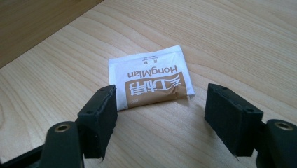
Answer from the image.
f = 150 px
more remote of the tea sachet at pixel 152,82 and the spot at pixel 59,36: The spot at pixel 59,36
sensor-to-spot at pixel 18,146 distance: 0.097 meters
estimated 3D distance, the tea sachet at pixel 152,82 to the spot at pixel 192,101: 0.033 meters
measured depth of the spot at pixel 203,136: 0.099 meters
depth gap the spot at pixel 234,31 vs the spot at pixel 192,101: 0.038 meters
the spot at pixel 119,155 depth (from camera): 0.093 meters
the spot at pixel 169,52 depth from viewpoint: 0.126 meters
